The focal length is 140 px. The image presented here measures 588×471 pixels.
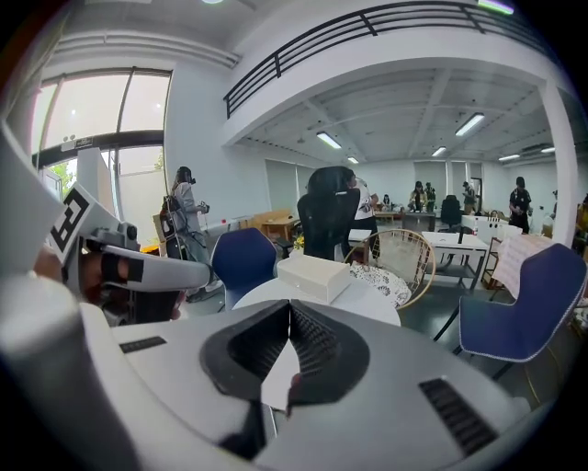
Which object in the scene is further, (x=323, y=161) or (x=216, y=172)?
(x=323, y=161)

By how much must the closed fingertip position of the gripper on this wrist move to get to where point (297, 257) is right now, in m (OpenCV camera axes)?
(0.025, 0.051, 0.491)

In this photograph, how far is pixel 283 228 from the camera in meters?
3.234

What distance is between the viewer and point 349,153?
443.4cm

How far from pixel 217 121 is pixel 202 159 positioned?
97.1 cm

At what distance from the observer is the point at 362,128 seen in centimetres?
265.4

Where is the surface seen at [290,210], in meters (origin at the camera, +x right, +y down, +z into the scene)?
(-0.070, -0.730, 4.308)

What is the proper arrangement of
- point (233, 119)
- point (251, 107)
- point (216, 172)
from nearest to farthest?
1. point (251, 107)
2. point (233, 119)
3. point (216, 172)

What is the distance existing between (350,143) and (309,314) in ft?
15.994

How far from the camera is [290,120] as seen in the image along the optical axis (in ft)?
7.615

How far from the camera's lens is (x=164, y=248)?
1603 millimetres

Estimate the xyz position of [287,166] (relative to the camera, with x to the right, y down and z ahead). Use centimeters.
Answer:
(-18.6, -212.7, 411.1)

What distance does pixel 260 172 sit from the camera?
335.5 centimetres

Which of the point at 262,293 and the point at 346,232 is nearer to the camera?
the point at 262,293

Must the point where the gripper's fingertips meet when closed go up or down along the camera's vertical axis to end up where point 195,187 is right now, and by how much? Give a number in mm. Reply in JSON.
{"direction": "up", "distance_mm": 920}

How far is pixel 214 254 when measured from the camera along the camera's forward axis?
0.822 metres

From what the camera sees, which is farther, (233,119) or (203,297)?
(233,119)

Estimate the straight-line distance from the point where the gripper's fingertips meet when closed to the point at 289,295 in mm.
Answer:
379

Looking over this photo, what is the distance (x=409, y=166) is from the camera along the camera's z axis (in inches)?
151.12

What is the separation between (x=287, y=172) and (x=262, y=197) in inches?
52.33

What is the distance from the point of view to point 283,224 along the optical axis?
3.169 meters

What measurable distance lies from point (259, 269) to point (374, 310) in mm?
774

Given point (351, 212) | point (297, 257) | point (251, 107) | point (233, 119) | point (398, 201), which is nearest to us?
point (297, 257)

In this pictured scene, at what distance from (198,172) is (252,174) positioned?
49.90 inches

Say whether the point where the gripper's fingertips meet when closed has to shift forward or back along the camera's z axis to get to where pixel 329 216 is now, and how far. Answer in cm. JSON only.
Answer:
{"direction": "forward", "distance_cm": 73.6}

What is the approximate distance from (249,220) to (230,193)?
73.0 centimetres

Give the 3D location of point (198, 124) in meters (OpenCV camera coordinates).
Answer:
(-1.880, -2.174, 2.014)
